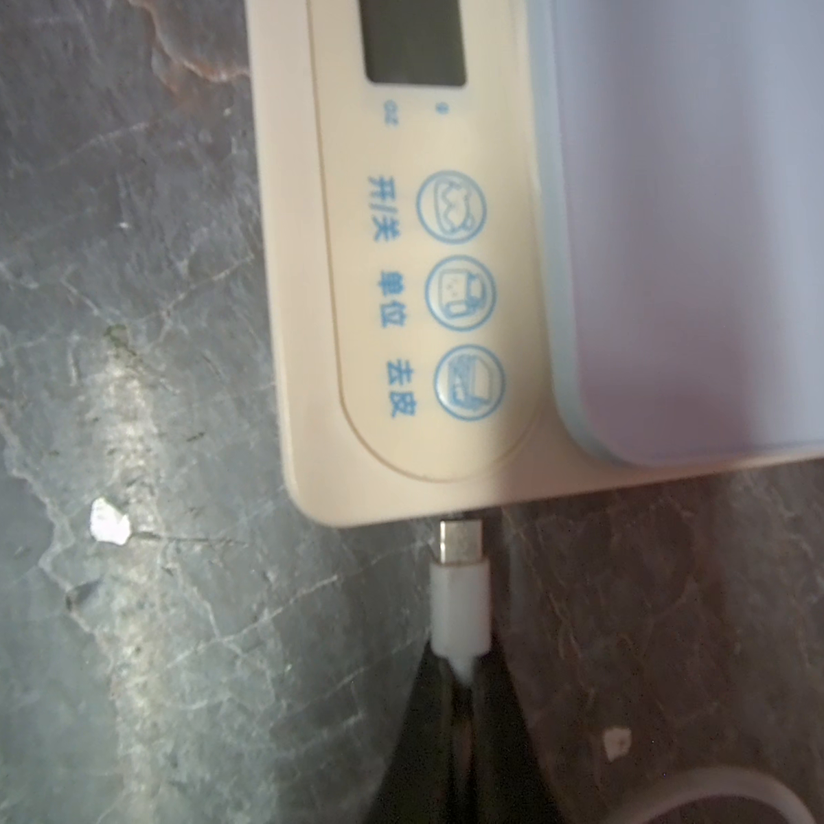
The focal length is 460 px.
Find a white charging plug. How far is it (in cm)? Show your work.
Pixel: (462, 606)
Edges: (430, 601), (491, 601)
Span in pixels = 491 - 430 = 61 px
Real span: about 1.1 cm
Distance = focal length * real span / span in pixels = 460 * 1.1 / 61 = 8.3 cm
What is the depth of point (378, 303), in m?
0.078
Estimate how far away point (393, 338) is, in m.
0.078
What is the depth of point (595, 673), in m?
0.104
